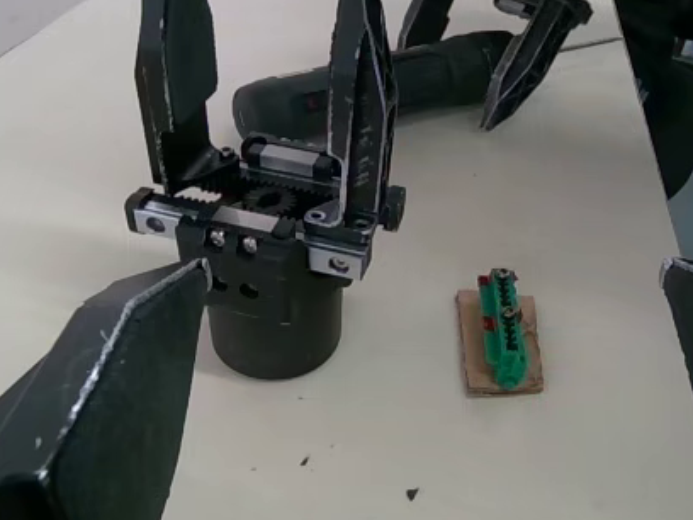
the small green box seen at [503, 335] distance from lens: 0.231m
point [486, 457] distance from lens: 0.212m
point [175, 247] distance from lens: 0.286m
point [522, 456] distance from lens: 0.212m
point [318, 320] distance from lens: 0.221m
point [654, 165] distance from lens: 0.347m
